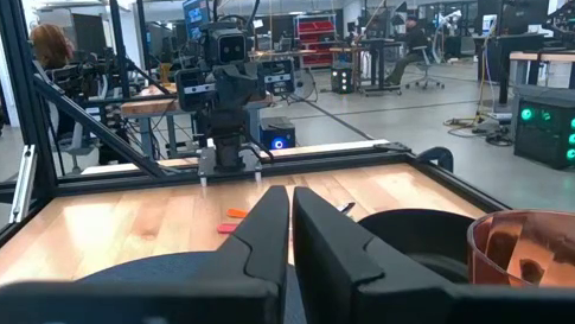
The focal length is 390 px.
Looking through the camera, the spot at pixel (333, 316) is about 3 inches away.
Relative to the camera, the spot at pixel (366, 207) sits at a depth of 27 inches.
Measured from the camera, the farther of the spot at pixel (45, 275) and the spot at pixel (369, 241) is the spot at pixel (45, 275).
